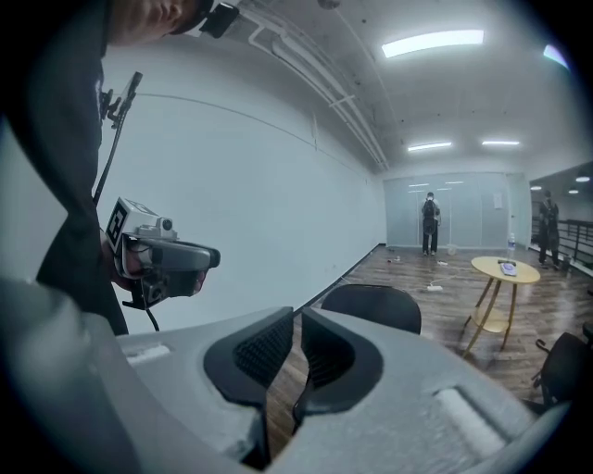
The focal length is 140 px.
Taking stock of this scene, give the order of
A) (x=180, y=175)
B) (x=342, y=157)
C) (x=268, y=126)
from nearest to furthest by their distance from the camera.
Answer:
(x=180, y=175)
(x=268, y=126)
(x=342, y=157)

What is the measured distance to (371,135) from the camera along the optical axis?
2.146m

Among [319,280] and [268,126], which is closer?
[268,126]

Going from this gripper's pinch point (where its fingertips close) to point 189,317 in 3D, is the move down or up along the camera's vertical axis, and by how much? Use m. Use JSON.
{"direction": "down", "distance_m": 0.493}

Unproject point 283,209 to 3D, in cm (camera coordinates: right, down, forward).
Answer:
(-13.6, -28.3, 137.2)

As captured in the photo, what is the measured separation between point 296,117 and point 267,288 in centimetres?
203.8

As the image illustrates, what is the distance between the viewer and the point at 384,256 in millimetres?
3249

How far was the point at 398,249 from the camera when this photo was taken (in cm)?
370.4

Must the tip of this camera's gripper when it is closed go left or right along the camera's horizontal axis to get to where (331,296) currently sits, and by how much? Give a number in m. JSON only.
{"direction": "right", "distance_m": 0.164}

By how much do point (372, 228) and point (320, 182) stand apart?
264.3cm

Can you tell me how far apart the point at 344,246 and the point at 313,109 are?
7.543 ft

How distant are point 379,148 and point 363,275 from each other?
110.15 inches

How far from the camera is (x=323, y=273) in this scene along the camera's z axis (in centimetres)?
193.6

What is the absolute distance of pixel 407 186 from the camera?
11.662 feet

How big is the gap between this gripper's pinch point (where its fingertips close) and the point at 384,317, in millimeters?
591

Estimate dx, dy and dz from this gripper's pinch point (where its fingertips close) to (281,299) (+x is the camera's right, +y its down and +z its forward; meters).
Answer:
(-0.162, 0.581, 1.261)

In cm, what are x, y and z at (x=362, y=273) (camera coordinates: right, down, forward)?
(124.1, 67.9, 248.8)

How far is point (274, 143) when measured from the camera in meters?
1.250

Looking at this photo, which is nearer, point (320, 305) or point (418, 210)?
point (320, 305)

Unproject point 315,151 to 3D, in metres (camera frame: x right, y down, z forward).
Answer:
(0.245, -1.192, 1.735)

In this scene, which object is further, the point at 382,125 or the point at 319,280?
the point at 382,125

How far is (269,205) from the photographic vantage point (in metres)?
1.242

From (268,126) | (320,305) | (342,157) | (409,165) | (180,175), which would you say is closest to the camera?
(180,175)

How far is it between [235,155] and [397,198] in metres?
4.692

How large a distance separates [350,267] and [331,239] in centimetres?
97.1

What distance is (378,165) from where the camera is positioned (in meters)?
3.520

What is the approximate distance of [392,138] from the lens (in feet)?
10.160
